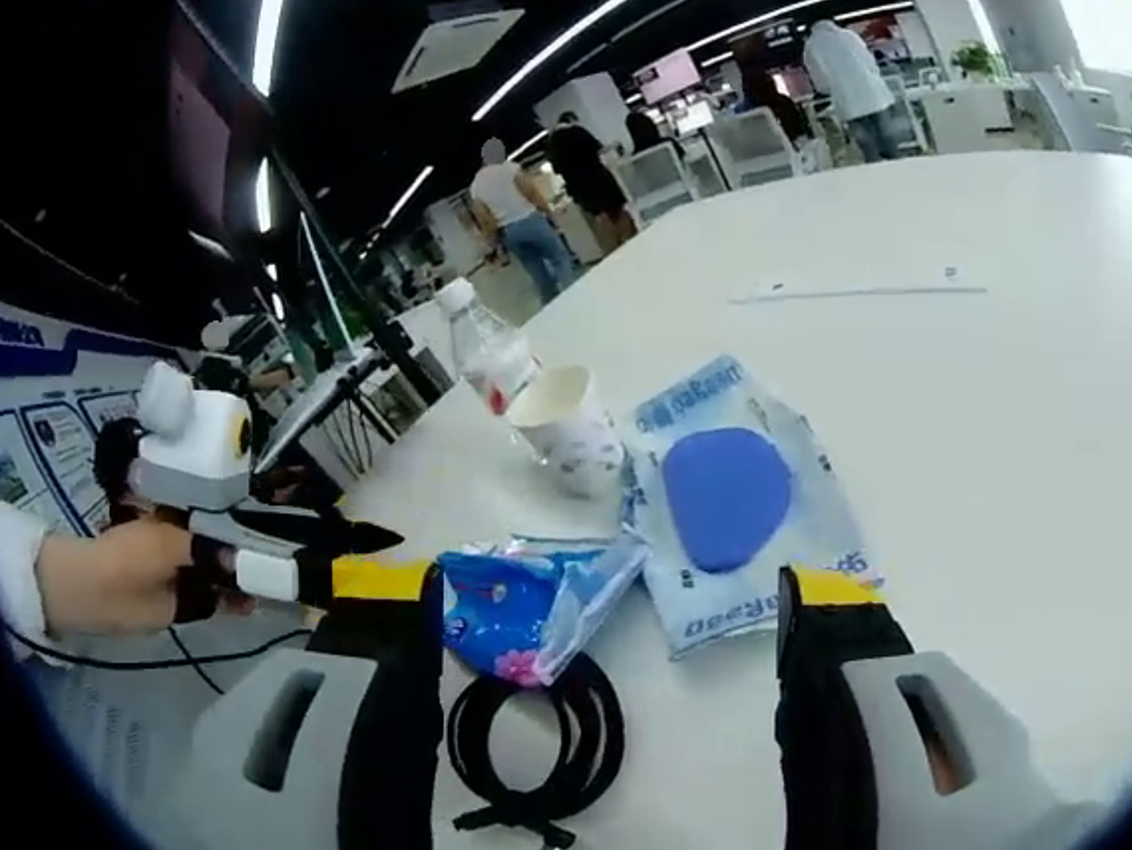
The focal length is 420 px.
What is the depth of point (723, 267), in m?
0.56
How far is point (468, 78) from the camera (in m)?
3.38
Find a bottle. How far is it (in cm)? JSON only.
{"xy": [496, 363], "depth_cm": 32.4}
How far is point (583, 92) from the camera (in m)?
4.42
